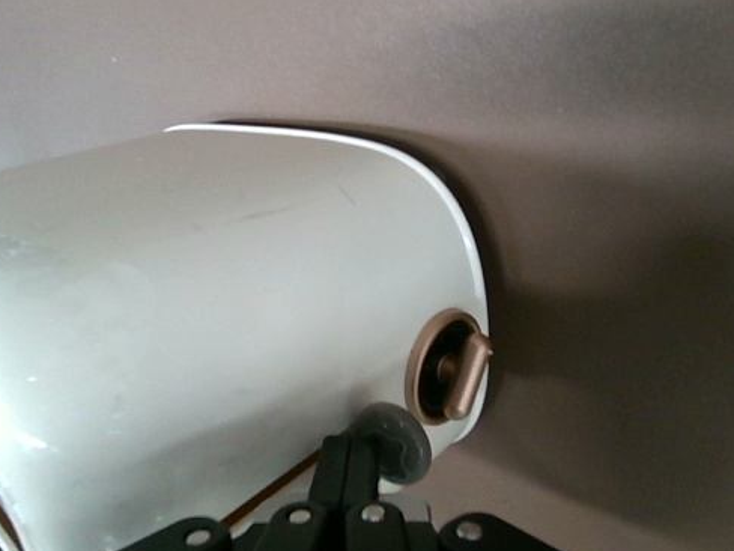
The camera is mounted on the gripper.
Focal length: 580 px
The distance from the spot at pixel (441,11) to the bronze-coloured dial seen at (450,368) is 12cm.
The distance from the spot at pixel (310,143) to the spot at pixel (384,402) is 11cm.
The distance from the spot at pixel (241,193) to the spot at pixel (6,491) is 9cm.
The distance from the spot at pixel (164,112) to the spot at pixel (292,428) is 26cm.
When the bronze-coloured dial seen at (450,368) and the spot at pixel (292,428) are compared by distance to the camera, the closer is the spot at pixel (292,428).
